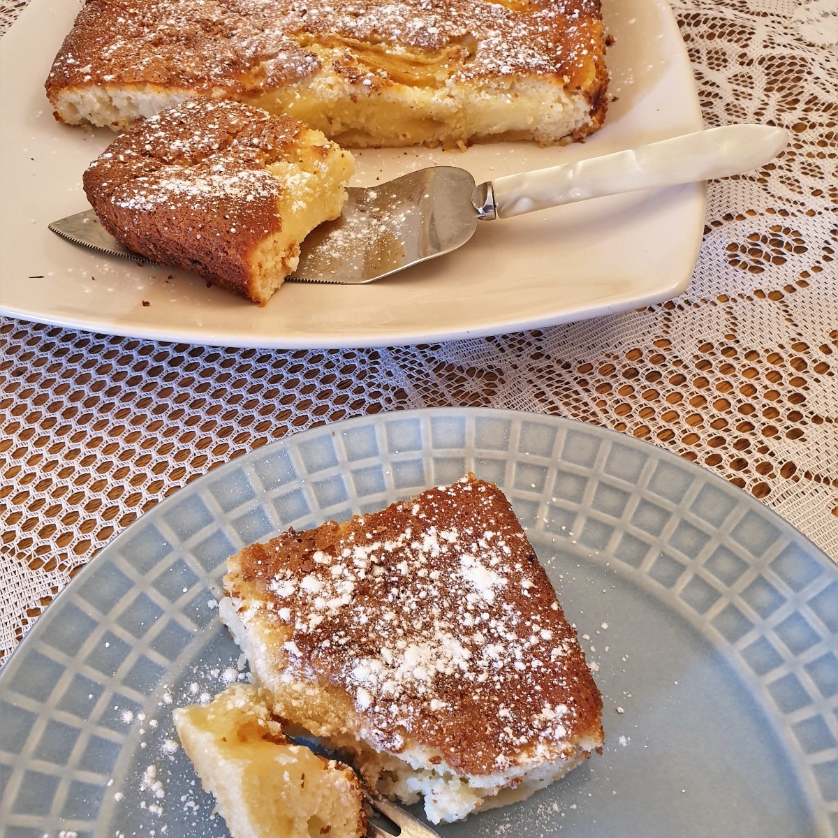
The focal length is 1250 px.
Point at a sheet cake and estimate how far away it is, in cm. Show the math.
Position in the image: (218, 192)
Endpoints: (83, 181), (344, 197)
Size in the image = √((344 - 83)² + (197 - 181)²) = 261 px
Real size ≈ 8.6 cm
Depth = focal length · real size / size in the image = 1250 · 8.6 / 261 = 41.2 cm
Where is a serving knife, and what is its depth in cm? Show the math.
Position in the image: (461, 200)
Endpoints: (54, 230), (788, 140)
Size in the image = √((788 - 54)² + (230 - 140)²) = 739 px
Real size ≈ 24.5 cm
Depth = focal length · real size / size in the image = 1250 · 24.5 / 739 = 41.4 cm
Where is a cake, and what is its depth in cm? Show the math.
Position in the image: (420, 649)
Endpoints: (246, 548), (595, 749)
Size in the image = √((595 - 246)² + (749 - 548)²) = 403 px
Real size ≈ 10.1 cm
Depth = focal length · real size / size in the image = 1250 · 10.1 / 403 = 31.3 cm
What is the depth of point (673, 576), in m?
0.33
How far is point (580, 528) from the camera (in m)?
0.34
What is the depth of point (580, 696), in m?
0.31
